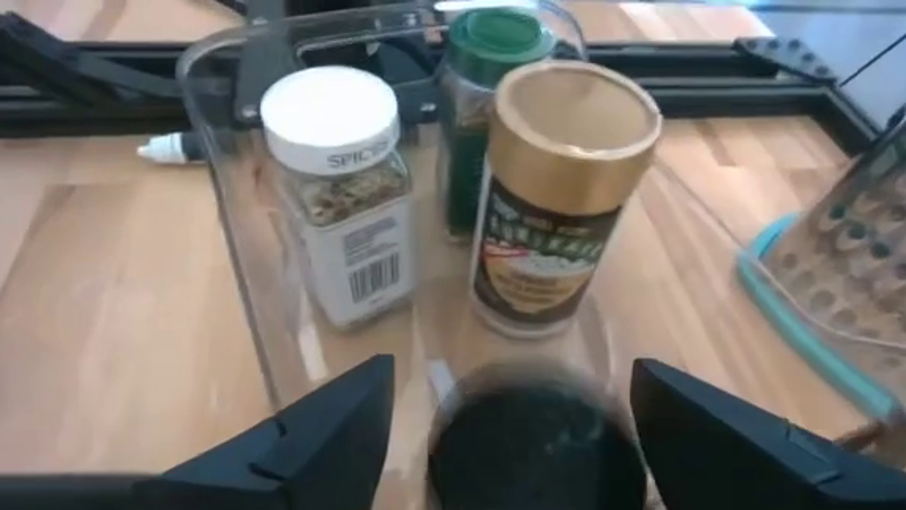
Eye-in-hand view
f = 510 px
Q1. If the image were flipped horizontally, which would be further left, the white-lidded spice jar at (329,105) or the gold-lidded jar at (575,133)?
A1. the gold-lidded jar

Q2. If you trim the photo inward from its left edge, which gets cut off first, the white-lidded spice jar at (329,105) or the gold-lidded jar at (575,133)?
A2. the white-lidded spice jar

